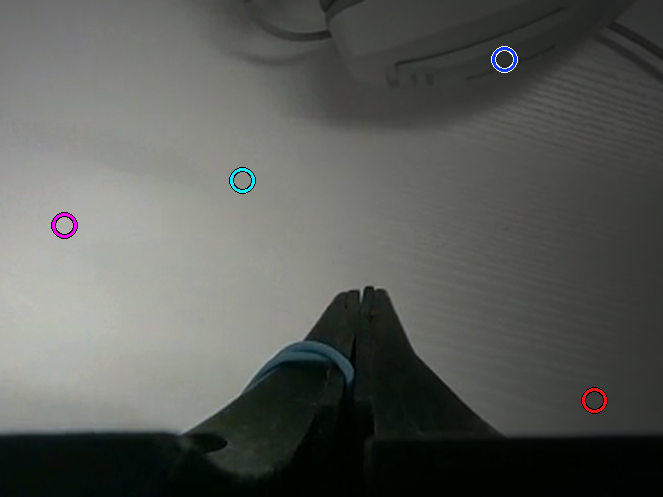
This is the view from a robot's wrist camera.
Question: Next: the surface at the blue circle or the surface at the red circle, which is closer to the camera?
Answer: The surface at the blue circle is nearer.

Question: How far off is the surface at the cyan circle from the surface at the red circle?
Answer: Close to 19.7 cm.

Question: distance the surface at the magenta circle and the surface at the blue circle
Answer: Estimated: 21.9 cm.

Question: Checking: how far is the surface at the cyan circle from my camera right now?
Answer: Its depth is about 34.5 cm.

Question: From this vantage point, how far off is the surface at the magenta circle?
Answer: It's 35.2 cm away.

